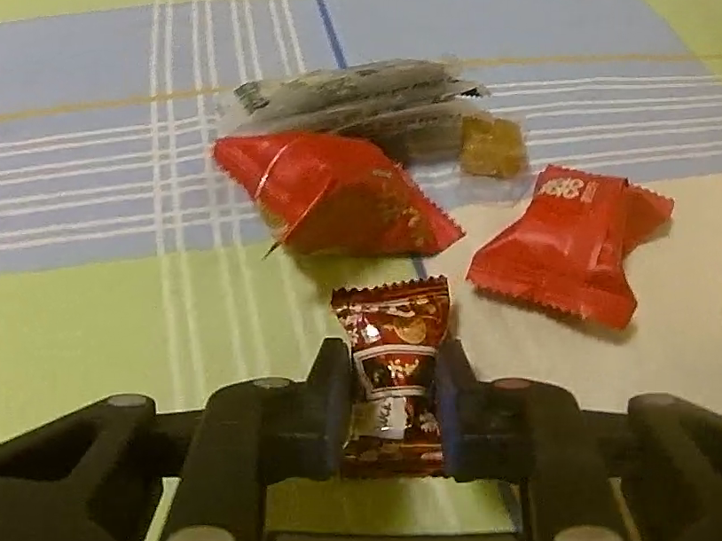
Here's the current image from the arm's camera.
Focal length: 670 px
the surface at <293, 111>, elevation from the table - 0.028 m
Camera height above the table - 0.159 m
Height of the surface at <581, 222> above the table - 0.025 m
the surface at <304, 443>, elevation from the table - 0.062 m
